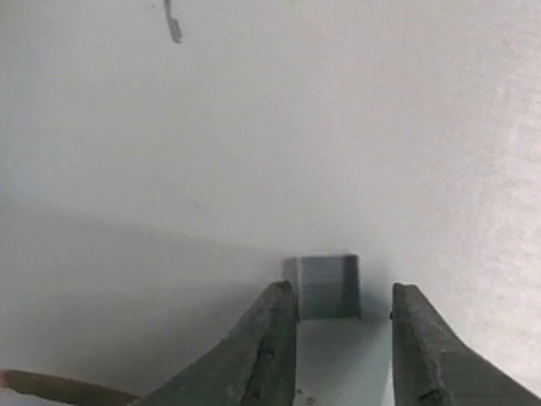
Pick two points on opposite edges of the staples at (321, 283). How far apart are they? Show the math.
Real size: about 1.3 cm
Edge pixels: (320, 256), (323, 320)
Size in pixels = sqrt((323 - 320)^2 + (320 - 256)^2) = 64 px
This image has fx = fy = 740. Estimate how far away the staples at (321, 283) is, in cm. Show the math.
Depth = focal length * real size / size in pixels = 740 * 1.3 / 64 = 15.0 cm
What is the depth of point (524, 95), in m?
0.16
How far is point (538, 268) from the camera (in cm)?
16.0
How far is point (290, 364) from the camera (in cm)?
12.5
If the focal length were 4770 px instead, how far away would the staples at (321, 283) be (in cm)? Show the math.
Depth = focal length * real size / size in pixels = 4770 * 1.3 / 64 = 96.9 cm
